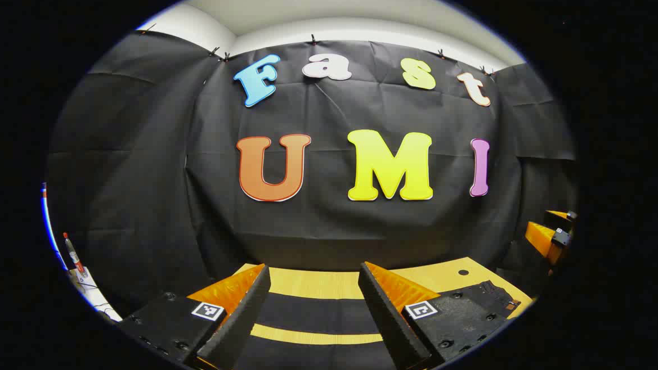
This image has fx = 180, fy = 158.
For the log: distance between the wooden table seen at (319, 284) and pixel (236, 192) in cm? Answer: 52.6 centimetres
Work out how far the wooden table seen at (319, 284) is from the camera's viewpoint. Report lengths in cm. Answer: 55.3 centimetres
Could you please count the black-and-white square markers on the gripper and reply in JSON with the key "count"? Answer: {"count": 2}
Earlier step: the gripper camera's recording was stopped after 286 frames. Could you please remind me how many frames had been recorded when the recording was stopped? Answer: 286 frames.
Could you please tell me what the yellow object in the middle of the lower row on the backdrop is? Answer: It is a yellow letter M.
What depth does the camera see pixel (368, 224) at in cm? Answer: 65.9 centimetres
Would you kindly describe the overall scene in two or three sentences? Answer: A fisheye view shows a black cloth backdrop decorated with colourful letters above a light wooden surface with dark stripes. Two gripper fingers with orange parts reach in from the bottom of the view. Some other orange and black equipment is partly visible at the right edge.
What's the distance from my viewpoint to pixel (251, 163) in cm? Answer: 68.1 centimetres
